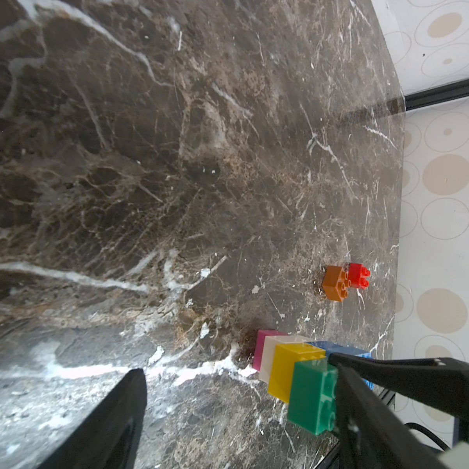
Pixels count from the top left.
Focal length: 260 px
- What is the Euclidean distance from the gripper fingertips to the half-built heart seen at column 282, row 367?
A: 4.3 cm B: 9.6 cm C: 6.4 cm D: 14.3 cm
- B
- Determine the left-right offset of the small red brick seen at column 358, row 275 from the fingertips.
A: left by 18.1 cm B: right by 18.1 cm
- B
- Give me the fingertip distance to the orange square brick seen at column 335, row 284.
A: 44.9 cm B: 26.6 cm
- B
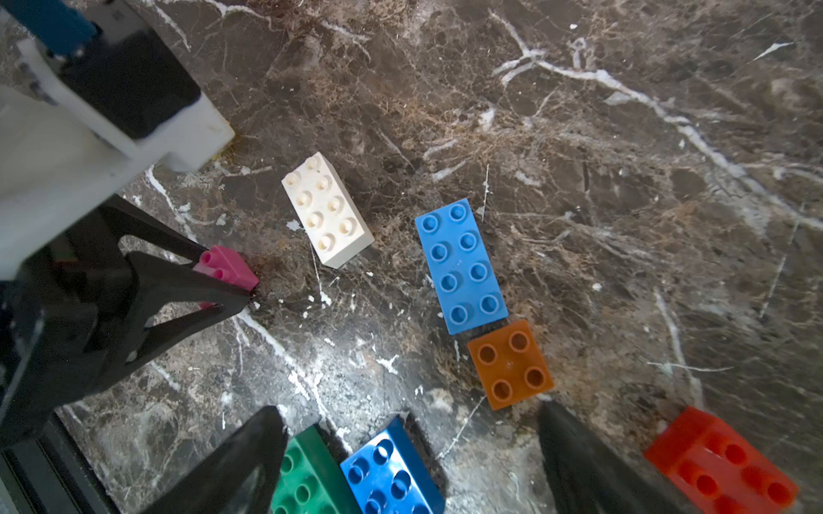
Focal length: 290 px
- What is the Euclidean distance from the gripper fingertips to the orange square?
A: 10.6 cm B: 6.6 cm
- B
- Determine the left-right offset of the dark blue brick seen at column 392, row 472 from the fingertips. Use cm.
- Left by 0.9 cm
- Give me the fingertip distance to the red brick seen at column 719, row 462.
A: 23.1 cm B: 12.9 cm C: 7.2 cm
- B
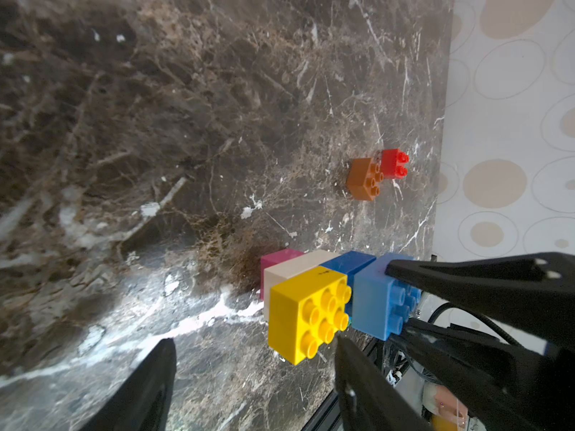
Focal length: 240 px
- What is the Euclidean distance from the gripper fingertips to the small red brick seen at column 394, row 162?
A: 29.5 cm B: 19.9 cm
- A
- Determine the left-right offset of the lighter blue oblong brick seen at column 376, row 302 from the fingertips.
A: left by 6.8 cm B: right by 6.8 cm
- B
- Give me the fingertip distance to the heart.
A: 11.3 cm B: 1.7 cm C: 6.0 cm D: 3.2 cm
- C
